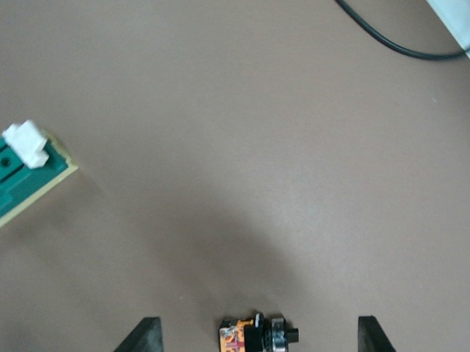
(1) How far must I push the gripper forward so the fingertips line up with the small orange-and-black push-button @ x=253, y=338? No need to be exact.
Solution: Looks like 149 millimeters.
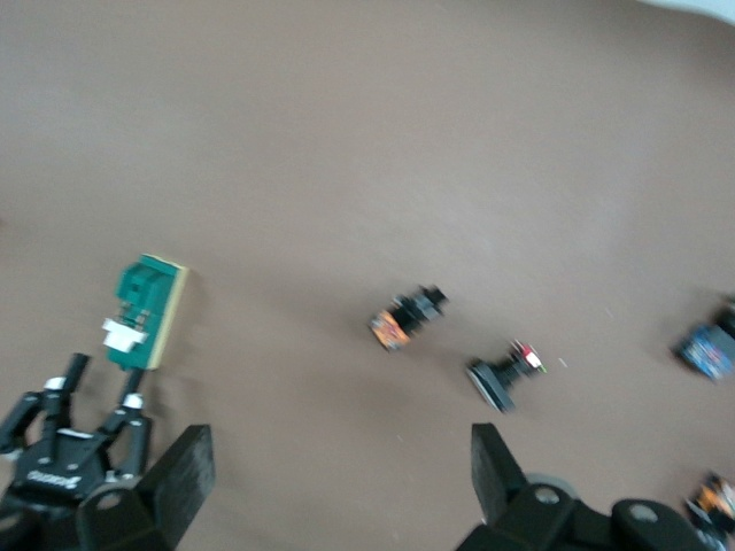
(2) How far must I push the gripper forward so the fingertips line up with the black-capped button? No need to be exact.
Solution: Looks like 257 millimeters.
